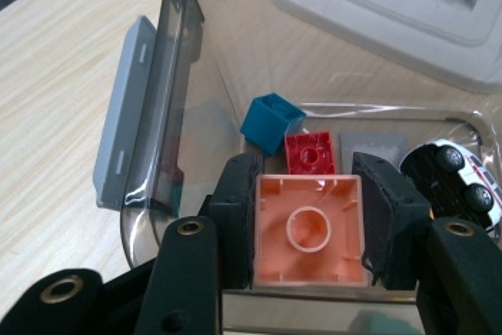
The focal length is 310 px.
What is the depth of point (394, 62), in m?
0.27
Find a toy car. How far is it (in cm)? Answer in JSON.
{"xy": [454, 181], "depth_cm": 19.0}
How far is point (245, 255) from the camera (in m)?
0.08
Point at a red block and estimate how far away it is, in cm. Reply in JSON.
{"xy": [309, 151], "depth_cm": 21.1}
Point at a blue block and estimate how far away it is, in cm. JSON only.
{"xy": [273, 122], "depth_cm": 21.2}
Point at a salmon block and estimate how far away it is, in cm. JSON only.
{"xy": [309, 229], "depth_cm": 9.1}
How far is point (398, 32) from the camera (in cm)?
27.1
